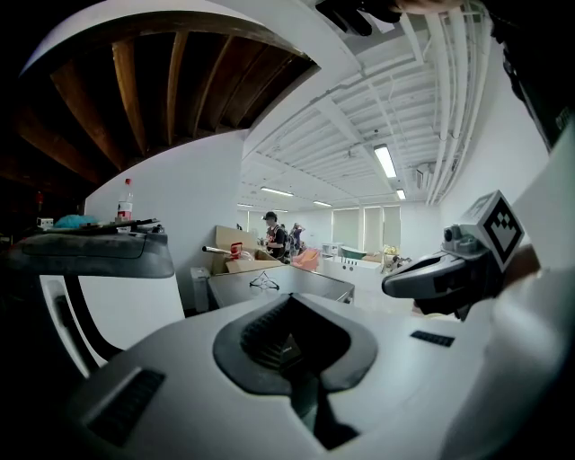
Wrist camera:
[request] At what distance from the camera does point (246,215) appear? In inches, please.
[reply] Somewhere near 237.2 inches.
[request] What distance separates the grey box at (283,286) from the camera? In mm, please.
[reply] Around 626 millimetres.
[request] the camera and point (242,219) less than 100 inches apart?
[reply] nope
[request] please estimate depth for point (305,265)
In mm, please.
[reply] The depth is 3687 millimetres.
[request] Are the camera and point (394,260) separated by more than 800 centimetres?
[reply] nope
